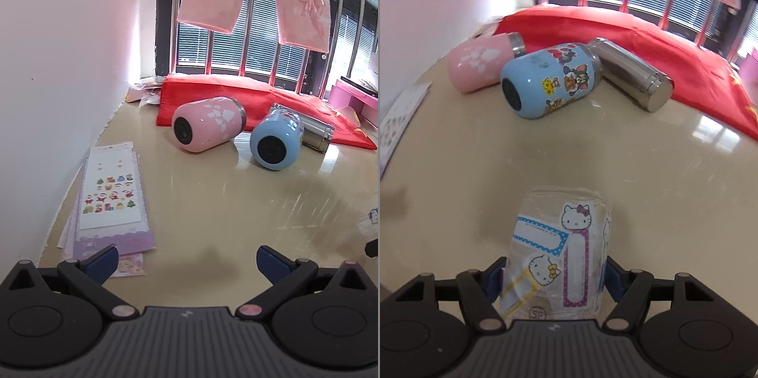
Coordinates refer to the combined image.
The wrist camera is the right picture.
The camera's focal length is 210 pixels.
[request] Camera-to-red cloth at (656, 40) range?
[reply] 38.5 centimeters.
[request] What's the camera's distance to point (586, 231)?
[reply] 10.5 centimeters.
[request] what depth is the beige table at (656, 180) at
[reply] 23.9 centimeters.
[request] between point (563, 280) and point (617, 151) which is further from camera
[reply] Point (617, 151).
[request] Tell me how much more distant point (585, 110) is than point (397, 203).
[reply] 8.1 centimeters.
